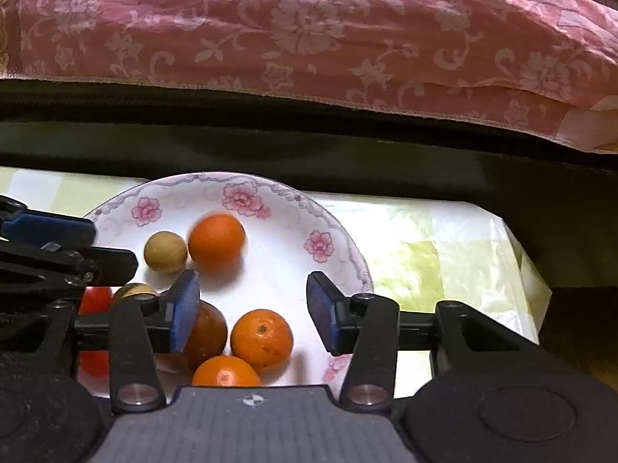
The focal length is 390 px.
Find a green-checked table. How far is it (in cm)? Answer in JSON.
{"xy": [438, 251], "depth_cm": 22.5}
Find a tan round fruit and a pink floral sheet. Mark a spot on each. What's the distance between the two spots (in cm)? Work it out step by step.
Tan round fruit: at (165, 252), depth ≈ 21.5 cm
Pink floral sheet: at (306, 25), depth ≈ 21.9 cm
Difference in the image plane ≈ 15.7 cm
Depth difference = 21.9 − 21.5 = 0.4 cm
Straight-line distance = √(difference in the image plane² + depth difference²) = √(15.7² + 0.4²) = 15.7 cm
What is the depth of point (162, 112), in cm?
26.9
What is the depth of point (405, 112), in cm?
23.4
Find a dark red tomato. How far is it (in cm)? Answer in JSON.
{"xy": [209, 333], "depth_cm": 16.5}
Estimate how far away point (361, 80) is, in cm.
23.5
